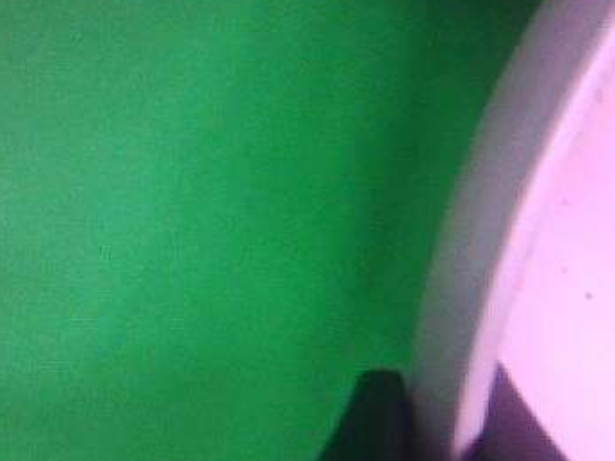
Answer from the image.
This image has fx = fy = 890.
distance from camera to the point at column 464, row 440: 9.2 cm
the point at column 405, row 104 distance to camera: 20.1 cm
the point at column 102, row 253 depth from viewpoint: 17.9 cm
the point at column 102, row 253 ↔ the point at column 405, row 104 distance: 7.3 cm
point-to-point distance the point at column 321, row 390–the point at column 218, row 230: 4.8 cm
